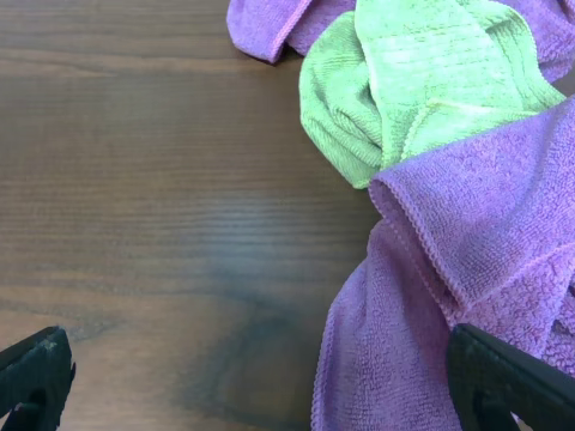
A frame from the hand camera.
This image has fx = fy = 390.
The distance from the camera to the spot at [156, 76] is 0.271 meters.
Looking through the camera, the spot at [72, 254] is about 0.196 meters away.
The camera is separated from the spot at [54, 310] by 0.180 meters.
The spot at [562, 363] sits 0.173 meters from the camera.
The spot at [520, 99] appears at a camera distance of 0.224 meters.
Relative to the camera, the spot at [429, 115] sits at a depth of 0.207 meters.
